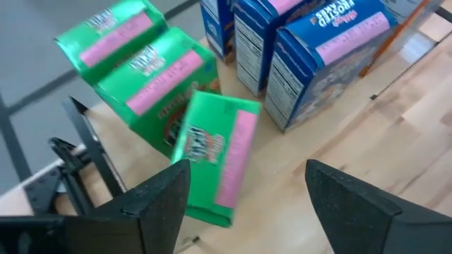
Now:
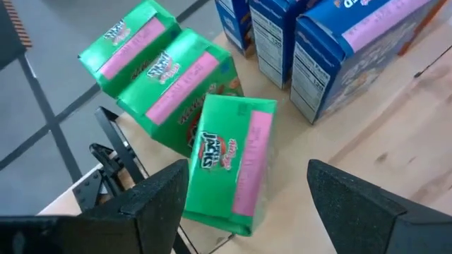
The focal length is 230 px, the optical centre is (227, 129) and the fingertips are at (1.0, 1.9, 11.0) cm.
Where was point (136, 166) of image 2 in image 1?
[105, 162]
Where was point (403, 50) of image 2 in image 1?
[363, 72]
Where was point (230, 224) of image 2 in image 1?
[211, 215]
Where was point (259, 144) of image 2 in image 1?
[244, 141]
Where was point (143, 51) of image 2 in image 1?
[128, 42]
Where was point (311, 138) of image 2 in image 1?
[281, 145]
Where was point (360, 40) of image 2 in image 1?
[330, 55]
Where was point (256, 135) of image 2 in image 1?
[241, 133]
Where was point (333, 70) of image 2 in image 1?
[306, 80]
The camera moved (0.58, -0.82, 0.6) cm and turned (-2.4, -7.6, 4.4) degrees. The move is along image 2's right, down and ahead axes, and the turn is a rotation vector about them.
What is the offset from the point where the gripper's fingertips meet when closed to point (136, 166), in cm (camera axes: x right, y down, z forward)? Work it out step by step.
Match in image 1: (105, 162)
Lens distortion: small
Without the rotation = (105, 162) rotated by (2.4, 7.6, -4.4) degrees = (145, 158)
Shift in x = 145 - 136 = 9 px, too small to triangulate
Depth ~ 23.0 cm
Right of the camera = (x - centre x) * depth / focal length = (136 - 227) * 23.0 / 230 = -9.1 cm
Down from the camera = (y - centre y) * depth / focal length = (166 - 129) * 23.0 / 230 = 3.7 cm
From the fingertips = (right, down, depth) - fingertips = (-9.1, 3.7, 23.0) - (1.0, 1.9, 11.0) = (-10.1, 1.8, 12.0) cm
Between the fingers? no
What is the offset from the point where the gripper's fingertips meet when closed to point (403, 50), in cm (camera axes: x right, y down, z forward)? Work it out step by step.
Match in image 1: (363, 72)
Lens distortion: small
Without the rotation = (363, 72) rotated by (2.4, 7.6, -4.4) degrees = (404, 43)
Shift in y = 43 - 50 = -7 px, too small to triangulate
Depth ~ 23.5 cm
Right of the camera ~ 18.2 cm
Down from the camera ~ -8.2 cm
From the fingertips = (right, down, depth) - fingertips = (18.2, -8.2, 23.5) - (1.0, 1.9, 11.0) = (17.2, -10.1, 12.5) cm
Between the fingers? no
